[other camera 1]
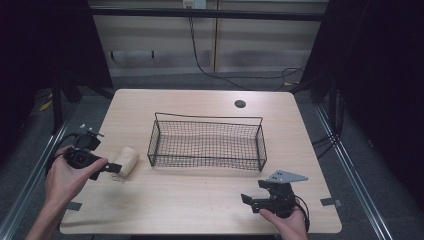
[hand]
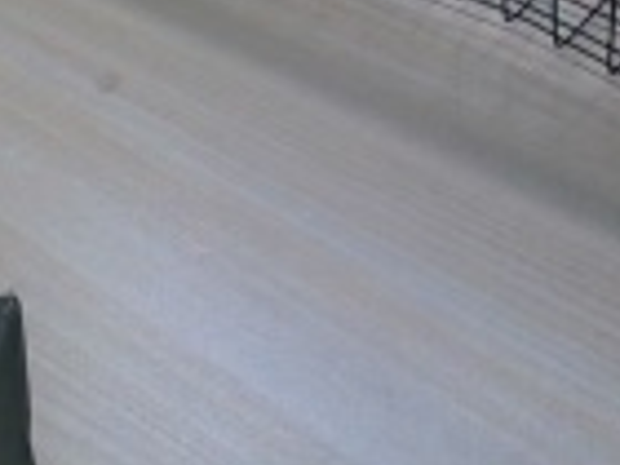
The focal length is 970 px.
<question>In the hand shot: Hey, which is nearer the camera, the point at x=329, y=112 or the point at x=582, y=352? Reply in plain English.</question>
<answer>The point at x=582, y=352, I think.</answer>
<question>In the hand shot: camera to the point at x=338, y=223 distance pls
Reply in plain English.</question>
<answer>Approximately 19.2 cm.</answer>
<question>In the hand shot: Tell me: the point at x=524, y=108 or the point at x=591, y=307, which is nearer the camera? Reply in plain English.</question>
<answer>The point at x=591, y=307 is the nearer one.</answer>
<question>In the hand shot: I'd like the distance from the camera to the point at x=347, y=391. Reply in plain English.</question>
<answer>Maybe 17.0 cm.</answer>
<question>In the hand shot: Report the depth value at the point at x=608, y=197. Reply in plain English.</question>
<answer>About 18.4 cm.</answer>
